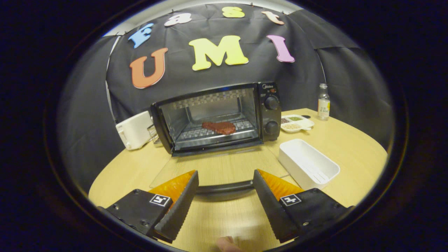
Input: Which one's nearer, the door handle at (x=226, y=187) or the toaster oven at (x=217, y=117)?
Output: the door handle
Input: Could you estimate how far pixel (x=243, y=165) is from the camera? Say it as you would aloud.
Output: twenty-seven centimetres
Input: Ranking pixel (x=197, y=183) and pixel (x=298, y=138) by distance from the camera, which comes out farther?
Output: pixel (x=298, y=138)
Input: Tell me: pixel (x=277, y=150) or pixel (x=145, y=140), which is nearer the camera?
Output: pixel (x=277, y=150)
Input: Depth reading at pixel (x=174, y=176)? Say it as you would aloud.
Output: twenty-four centimetres
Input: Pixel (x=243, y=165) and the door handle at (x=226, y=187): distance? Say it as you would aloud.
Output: twelve centimetres
